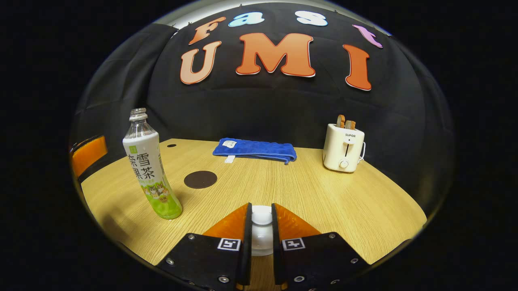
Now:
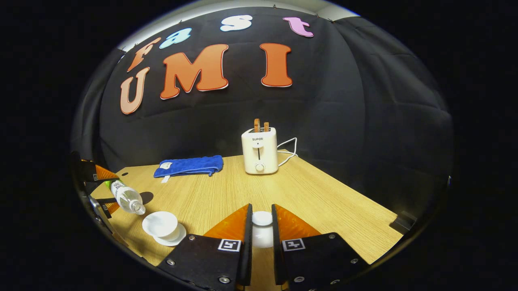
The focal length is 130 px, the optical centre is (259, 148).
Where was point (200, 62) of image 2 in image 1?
[285, 46]
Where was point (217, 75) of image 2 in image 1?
[303, 62]
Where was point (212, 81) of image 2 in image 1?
[298, 68]
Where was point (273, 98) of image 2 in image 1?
[353, 98]
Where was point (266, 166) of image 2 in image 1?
[349, 164]
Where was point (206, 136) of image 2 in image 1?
[282, 122]
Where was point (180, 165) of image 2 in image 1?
[248, 146]
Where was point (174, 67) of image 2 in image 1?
[254, 45]
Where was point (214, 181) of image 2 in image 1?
[292, 170]
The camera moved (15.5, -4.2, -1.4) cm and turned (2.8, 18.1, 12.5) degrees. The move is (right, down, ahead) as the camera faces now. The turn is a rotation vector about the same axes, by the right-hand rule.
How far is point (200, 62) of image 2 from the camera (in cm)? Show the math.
Match in image 1: (285, 46)
Lens distortion: too large to triangulate
Depth ≈ 46.0 cm
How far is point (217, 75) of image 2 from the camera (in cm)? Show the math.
Match in image 1: (303, 62)
Lens distortion: too large to triangulate
Depth ≈ 50.8 cm
